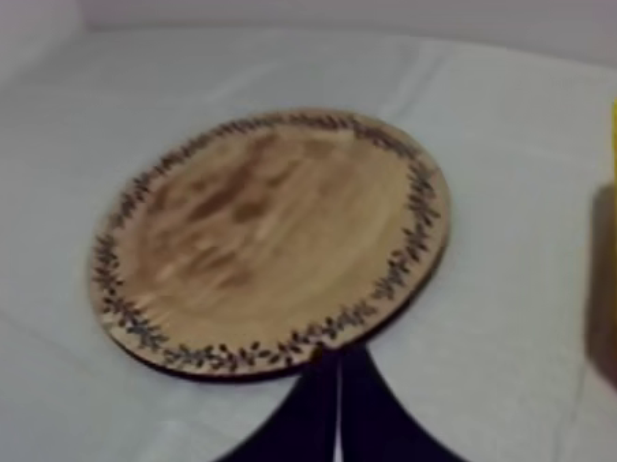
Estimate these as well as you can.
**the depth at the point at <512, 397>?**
28.3 centimetres

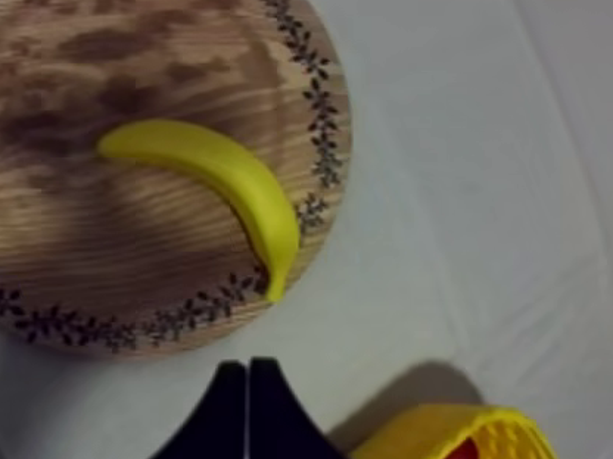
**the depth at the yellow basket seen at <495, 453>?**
41.3 centimetres

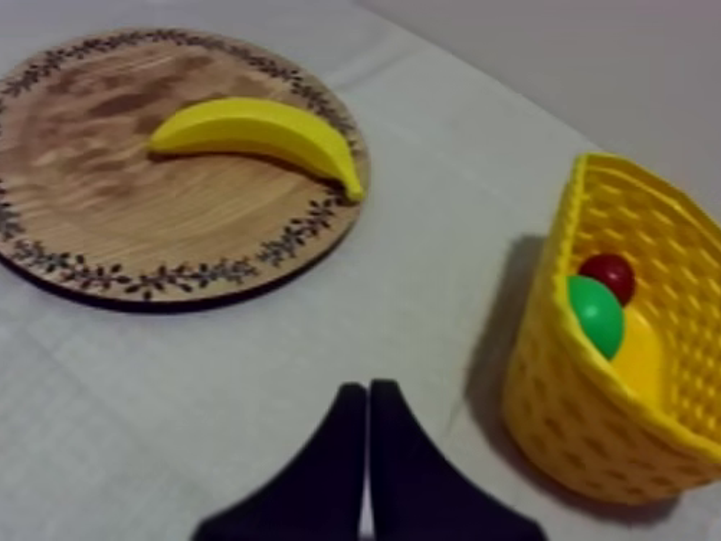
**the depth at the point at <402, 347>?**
32.7 centimetres

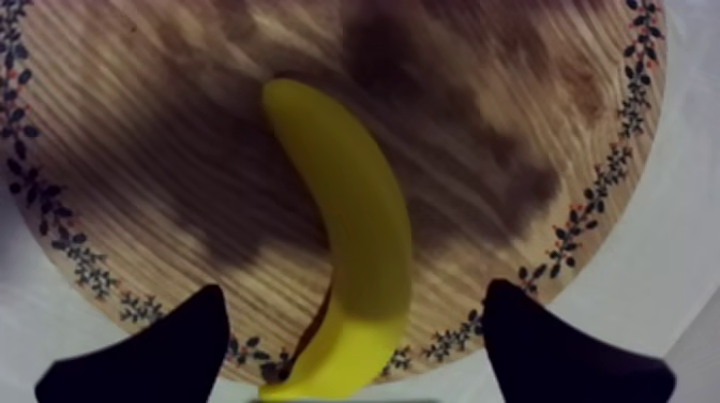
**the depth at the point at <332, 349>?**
16.0 centimetres

